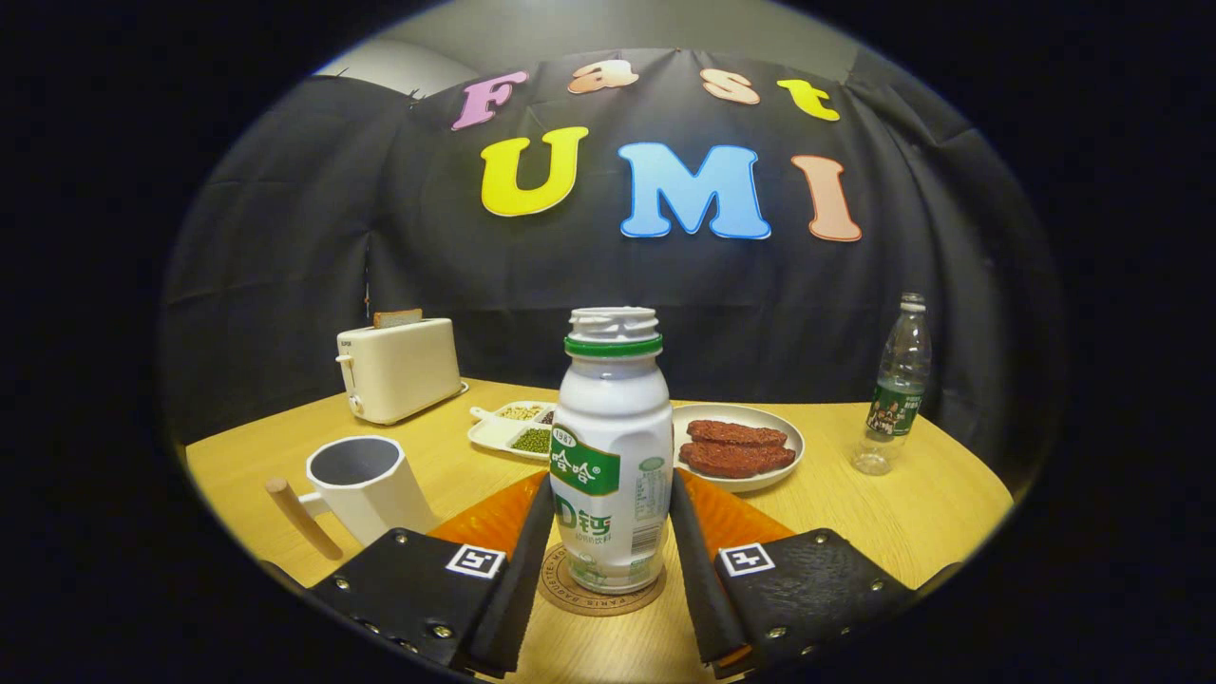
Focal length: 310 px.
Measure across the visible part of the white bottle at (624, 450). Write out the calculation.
True span ~ 4.6 cm
Endpoints: (550, 450), (672, 450)
Apparent span = 672 - 550 = 122 px
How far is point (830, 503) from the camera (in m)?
0.213
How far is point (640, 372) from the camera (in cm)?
11.0
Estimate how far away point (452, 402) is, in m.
0.541
